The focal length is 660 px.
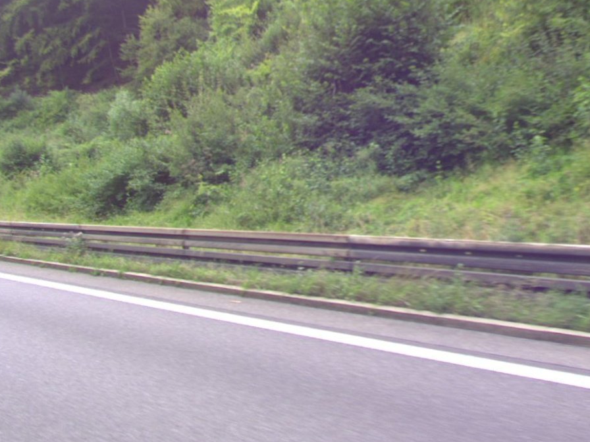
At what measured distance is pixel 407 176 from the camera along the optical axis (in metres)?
12.8

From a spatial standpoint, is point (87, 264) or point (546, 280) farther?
point (87, 264)

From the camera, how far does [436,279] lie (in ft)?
25.2

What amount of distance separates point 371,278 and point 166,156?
39.0 ft

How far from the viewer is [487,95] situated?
12.6m

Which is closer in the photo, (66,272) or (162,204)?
(66,272)

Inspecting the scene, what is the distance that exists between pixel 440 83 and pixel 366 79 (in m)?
3.30

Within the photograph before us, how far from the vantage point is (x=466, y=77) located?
40.9 ft

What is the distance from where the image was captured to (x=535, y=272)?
7.00 metres

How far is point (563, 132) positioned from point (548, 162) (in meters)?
0.90

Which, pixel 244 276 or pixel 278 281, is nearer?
pixel 278 281

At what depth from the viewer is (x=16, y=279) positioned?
42.4 feet

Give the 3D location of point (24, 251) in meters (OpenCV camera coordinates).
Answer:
(-6.35, 0.68, 16.40)

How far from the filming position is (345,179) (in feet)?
43.8

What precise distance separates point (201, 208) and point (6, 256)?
4707 millimetres

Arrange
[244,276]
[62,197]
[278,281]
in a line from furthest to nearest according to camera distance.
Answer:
[62,197], [244,276], [278,281]

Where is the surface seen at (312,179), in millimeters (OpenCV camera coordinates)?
(385, -841, 13636)

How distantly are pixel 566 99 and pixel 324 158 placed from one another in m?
5.96

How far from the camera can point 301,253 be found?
9636 mm

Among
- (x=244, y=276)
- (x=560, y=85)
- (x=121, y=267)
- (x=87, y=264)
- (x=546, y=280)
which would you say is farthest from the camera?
(x=87, y=264)

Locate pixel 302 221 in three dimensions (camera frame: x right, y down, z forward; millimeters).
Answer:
(171, 19, 13246)

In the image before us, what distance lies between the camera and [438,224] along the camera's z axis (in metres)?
10.1

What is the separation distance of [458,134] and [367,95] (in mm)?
2338
